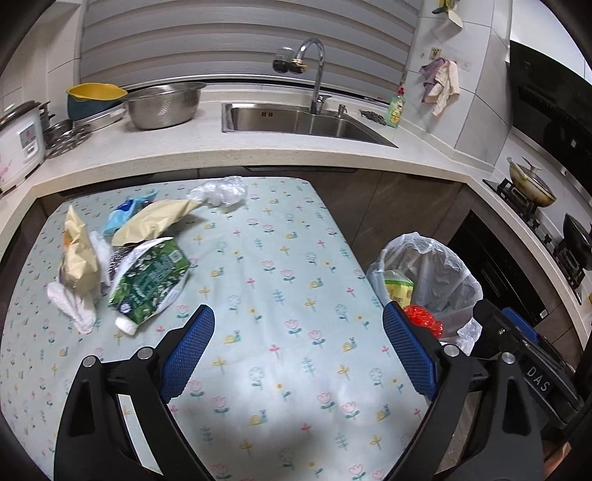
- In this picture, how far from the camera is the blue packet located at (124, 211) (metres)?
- The camera is separated from the blue packet located at (124, 211) by 0.288 metres.
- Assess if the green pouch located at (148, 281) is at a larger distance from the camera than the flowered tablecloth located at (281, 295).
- No
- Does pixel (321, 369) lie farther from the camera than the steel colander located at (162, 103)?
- No
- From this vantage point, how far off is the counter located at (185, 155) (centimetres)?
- The counter located at (185, 155) appears at a camera distance of 41.3 centimetres.
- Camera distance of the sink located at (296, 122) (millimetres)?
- In this image, the depth of the sink located at (296, 122) is roughly 905 millimetres.
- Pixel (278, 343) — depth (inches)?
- Looking through the camera, pixel (278, 343) is about 9.5 inches away.
